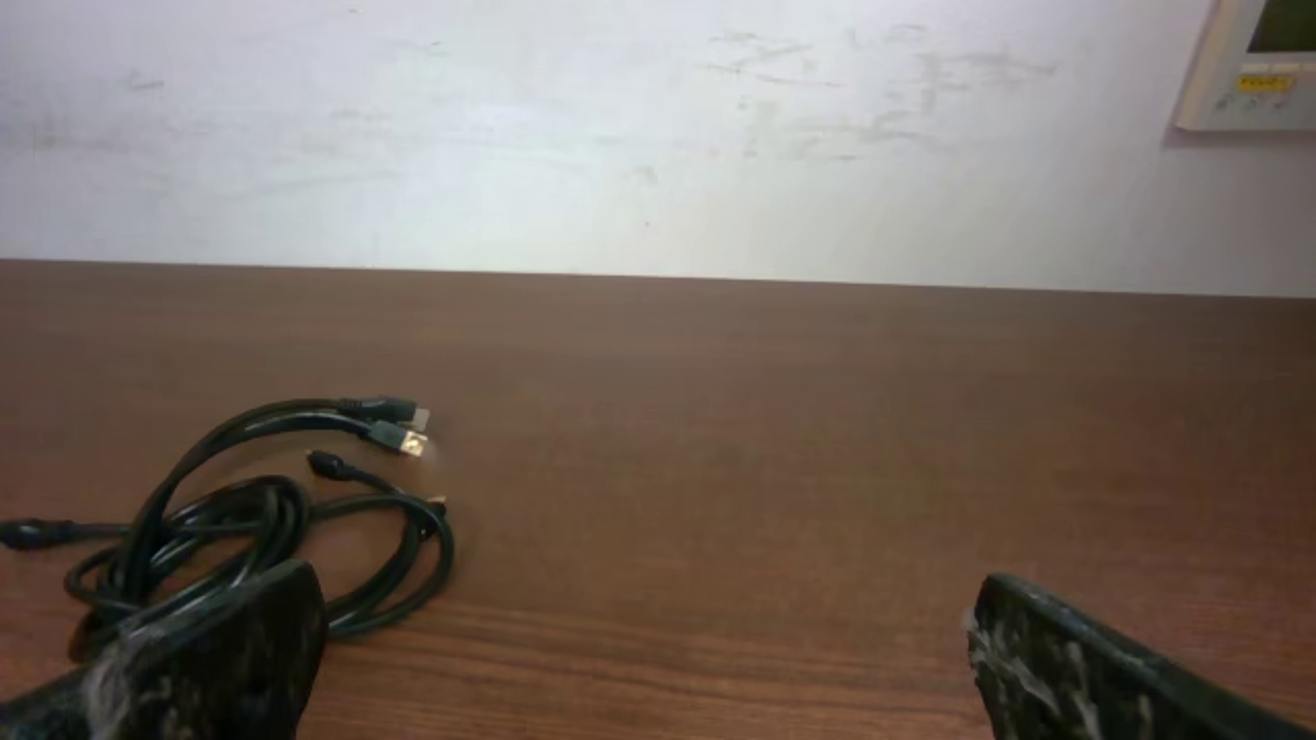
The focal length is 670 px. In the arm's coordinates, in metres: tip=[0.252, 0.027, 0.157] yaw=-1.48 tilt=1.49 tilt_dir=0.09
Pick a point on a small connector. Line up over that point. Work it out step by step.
Small connector: at (395, 438)
Going straight down, the gripper lands: below the image
Error right in the image ~ -0.155 m
Error up in the image ~ 0.254 m
Image right, in the arm's axes = (cos(yaw), sin(yaw)) = (cos(-1.48), sin(-1.48)) = (0.091, -0.996)
Image up, in the arm's axes = (-sin(yaw), cos(yaw)) = (0.996, 0.091)
Move = error right * image right + error up * image up = -0.155 * (0.091, -0.996) + 0.254 * (0.996, 0.091) = (0.239, 0.177) m
Goal = tip + move = (0.252, 0.027) + (0.239, 0.177) = (0.491, 0.204) m
Length of the move = sqrt(0.239**2 + 0.177**2) = 0.297 m
Lined up before moving (within 0.02 m)? 0.297 >= 0.02, so no
